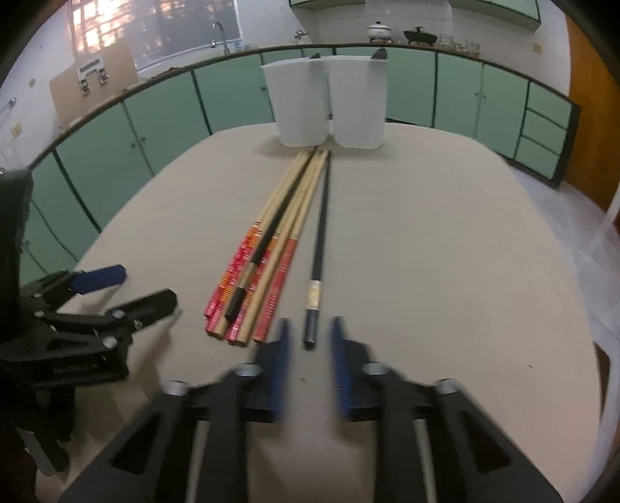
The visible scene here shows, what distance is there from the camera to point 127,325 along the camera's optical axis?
94 mm

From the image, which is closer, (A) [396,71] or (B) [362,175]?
(B) [362,175]

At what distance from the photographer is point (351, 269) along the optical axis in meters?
0.155

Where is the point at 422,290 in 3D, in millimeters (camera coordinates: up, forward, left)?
(-17, 137, -70)

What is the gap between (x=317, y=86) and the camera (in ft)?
0.723

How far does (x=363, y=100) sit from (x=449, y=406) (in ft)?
0.934

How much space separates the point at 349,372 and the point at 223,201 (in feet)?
0.695

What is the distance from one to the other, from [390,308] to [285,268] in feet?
0.235

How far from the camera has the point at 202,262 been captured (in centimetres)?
17.7

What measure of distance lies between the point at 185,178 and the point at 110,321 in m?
0.268

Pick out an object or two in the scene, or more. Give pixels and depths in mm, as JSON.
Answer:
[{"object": "bundled chopsticks", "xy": [263, 266], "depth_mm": 158}, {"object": "lone black chopstick", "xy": [319, 247], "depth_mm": 164}]

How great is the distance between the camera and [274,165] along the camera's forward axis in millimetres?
269

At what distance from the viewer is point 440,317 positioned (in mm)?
124

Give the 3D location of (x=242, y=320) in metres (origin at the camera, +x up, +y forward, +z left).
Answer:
(-0.034, 0.135, 0.040)

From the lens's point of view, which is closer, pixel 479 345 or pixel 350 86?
pixel 479 345

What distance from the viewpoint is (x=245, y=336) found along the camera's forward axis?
12.7cm

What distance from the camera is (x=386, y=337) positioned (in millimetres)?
121

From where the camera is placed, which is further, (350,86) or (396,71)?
(396,71)
